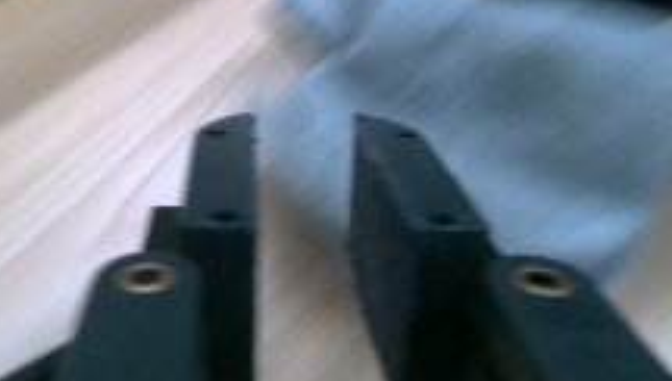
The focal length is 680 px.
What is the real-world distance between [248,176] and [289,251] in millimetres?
65

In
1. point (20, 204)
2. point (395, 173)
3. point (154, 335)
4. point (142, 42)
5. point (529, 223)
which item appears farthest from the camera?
point (142, 42)

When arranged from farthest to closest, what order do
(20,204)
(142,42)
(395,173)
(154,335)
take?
1. (142,42)
2. (20,204)
3. (395,173)
4. (154,335)

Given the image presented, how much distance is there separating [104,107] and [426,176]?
0.350 ft

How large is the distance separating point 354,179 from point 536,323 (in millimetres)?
39

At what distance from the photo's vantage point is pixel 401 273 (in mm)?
81

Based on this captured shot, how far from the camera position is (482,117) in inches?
5.17

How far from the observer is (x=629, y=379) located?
61 millimetres

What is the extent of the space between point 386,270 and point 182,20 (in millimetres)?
128

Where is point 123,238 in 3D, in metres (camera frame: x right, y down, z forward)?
(-0.047, 0.011, 0.147)

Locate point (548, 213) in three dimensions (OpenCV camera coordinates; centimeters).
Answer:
(3.4, 0.4, 11.8)

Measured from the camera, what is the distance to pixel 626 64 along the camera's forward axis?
13.5 centimetres

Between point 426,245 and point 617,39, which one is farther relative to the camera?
point 617,39

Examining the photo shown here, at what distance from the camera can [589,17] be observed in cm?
13.8

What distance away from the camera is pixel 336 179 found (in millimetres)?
125

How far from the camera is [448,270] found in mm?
78

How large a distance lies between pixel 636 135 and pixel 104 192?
0.111m

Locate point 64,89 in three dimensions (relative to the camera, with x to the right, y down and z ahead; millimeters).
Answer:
(-71, -26, 168)

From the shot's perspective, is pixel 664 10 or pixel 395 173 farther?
pixel 664 10

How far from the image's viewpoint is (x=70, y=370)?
5.7 centimetres

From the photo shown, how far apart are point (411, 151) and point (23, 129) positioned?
10.8 cm

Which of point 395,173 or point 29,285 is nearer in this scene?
point 395,173

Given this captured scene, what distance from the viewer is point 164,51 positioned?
180mm
